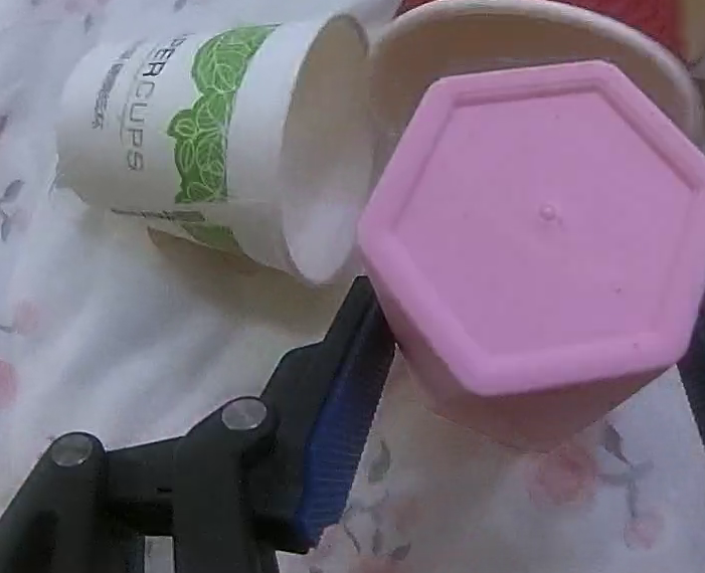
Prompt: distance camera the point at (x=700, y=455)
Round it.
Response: 6 inches

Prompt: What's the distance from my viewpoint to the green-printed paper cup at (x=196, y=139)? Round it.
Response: 6 inches

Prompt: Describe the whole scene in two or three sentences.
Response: A black gripper with a blue ridged pad reaches in from the lower left, next to a pink hexagonal object. A white paper cup with a green leaf print lies on its side, and a pale rounded container sits behind the pink object. They are all on a white surface with a floral pattern.

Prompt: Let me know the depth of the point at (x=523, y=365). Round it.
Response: 3 inches

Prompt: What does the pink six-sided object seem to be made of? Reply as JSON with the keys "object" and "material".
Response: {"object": "pink six-sided object", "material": "plastic"}

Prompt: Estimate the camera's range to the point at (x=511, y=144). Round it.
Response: 3 inches

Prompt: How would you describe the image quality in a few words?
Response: Slightly soft and grainy

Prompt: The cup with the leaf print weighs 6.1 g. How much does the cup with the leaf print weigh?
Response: The cup with the leaf print weighs 6.1 g.

